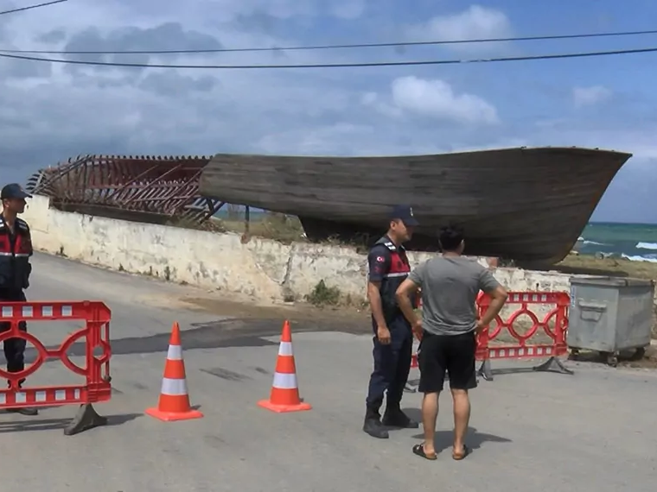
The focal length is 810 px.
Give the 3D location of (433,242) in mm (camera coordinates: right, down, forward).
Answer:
(2362, -68, 18520)

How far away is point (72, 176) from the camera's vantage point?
26.6m

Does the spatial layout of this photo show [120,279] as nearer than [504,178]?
No

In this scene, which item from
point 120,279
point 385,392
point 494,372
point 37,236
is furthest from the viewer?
point 37,236

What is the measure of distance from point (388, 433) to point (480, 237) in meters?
11.8

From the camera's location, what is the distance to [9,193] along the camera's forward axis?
632cm

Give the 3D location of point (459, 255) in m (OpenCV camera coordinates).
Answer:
(0.91, 0.06, 5.75)

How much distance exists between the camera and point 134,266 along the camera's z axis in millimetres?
20633

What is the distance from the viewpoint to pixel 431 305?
565cm

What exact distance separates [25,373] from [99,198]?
20.7 metres

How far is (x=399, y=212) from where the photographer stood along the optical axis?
6.27 m

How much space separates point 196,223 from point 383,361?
16550 millimetres

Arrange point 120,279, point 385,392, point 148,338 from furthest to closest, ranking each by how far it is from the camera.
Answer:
point 120,279
point 148,338
point 385,392

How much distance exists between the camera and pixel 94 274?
783 inches

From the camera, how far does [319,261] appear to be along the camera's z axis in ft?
54.3

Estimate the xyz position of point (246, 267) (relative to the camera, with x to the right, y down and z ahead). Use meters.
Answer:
(-1.80, 0.47, 17.84)

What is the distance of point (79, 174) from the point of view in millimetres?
26707

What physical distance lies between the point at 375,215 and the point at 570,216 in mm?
4038

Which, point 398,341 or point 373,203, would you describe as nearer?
point 398,341

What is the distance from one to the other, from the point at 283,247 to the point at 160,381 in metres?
9.16

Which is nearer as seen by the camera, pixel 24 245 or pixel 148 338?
pixel 24 245

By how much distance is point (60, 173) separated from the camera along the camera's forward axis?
87.9 feet

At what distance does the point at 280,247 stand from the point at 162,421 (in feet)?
35.9
